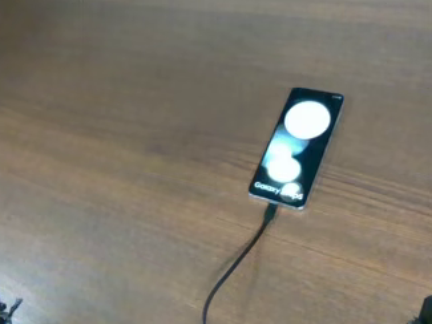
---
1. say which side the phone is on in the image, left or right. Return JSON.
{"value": "right"}
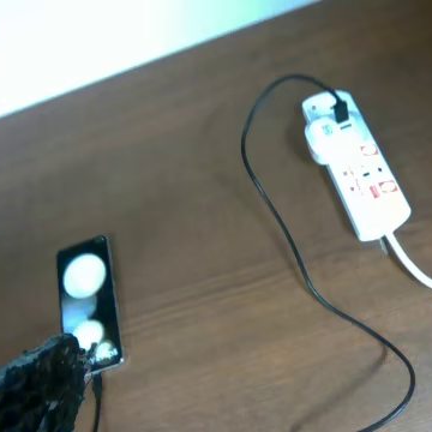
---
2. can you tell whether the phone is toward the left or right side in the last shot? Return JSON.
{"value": "left"}
